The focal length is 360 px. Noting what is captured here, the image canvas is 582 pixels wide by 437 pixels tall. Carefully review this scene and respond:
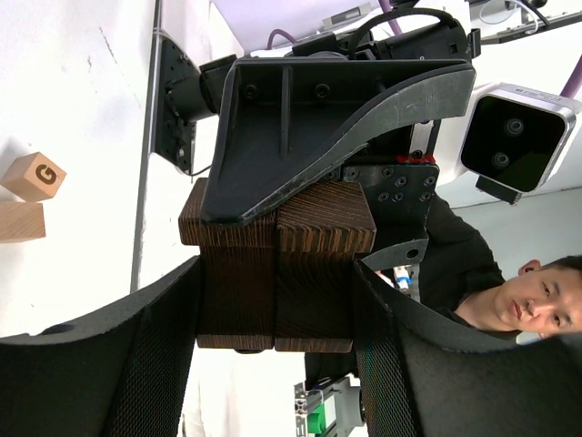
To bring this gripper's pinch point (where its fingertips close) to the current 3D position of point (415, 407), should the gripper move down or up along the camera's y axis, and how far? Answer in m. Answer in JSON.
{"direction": "down", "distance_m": 0.018}

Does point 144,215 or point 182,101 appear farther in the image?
point 182,101

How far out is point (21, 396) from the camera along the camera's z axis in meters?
0.05

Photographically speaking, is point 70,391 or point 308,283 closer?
point 70,391

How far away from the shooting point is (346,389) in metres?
1.13

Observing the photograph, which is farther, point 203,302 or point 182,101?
point 182,101

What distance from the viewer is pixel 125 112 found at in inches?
17.44

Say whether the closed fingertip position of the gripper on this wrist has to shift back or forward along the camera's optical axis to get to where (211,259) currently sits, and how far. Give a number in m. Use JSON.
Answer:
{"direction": "back", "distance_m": 0.020}

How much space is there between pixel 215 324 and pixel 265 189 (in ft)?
0.19

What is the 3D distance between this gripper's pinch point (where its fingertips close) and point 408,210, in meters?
0.09

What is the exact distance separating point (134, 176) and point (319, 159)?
38.5 centimetres

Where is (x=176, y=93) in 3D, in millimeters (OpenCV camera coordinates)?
(-161, -182, 505)

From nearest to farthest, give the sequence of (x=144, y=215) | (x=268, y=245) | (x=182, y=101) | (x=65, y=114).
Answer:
(x=268, y=245) < (x=65, y=114) < (x=144, y=215) < (x=182, y=101)

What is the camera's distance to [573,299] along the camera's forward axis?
79.5cm

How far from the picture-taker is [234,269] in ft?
0.43

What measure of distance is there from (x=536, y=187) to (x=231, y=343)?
159 mm

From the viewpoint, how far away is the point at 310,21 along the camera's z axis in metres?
0.77

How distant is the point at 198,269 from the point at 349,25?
29.43 inches

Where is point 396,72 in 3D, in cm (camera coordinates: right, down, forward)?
(4.2, -5.9, 14.0)

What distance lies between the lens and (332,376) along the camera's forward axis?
1.14 m

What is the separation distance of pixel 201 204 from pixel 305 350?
0.223 feet

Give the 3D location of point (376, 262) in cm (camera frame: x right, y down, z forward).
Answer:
(4.5, 2.2, 18.7)

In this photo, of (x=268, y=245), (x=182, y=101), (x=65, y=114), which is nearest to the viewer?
(x=268, y=245)

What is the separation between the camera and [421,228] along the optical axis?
0.20 meters

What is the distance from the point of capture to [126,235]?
417 millimetres

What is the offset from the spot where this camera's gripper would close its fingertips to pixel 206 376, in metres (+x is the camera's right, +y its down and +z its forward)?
(-0.118, 0.215, 0.380)

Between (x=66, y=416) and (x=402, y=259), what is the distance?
0.17 metres
